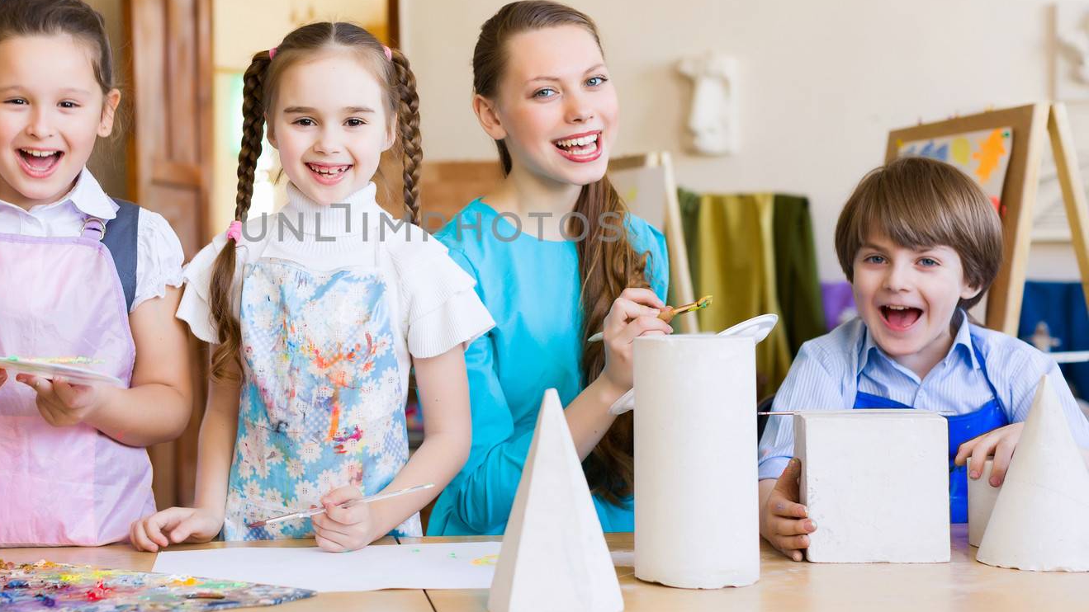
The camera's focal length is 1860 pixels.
estimated depth of the white cube block near (875, 485)	1.93 m
viewer distance to the paintbrush near (342, 505)	2.00 m
measured depth of the paint palette near (78, 599)	1.75 m
